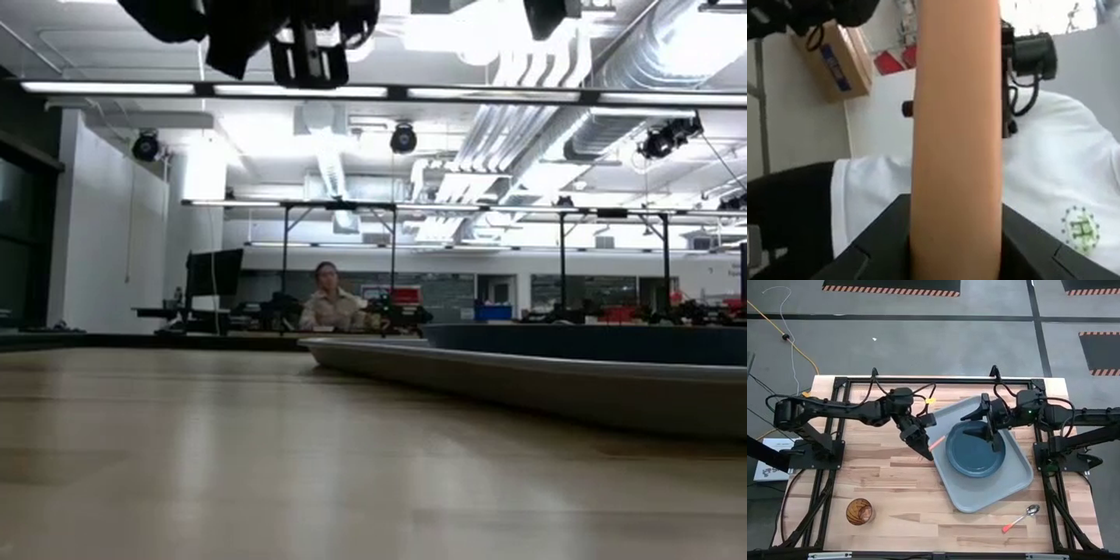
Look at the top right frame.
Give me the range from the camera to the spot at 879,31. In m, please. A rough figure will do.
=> 4.32m from the camera.
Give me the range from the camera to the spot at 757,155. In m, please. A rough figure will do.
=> 2.12m from the camera.
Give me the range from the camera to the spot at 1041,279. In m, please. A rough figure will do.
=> 0.06m from the camera.
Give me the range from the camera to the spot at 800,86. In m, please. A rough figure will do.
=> 2.86m from the camera.
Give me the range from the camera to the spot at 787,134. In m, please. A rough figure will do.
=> 2.48m from the camera.
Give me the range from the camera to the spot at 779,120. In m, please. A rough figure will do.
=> 2.44m from the camera.
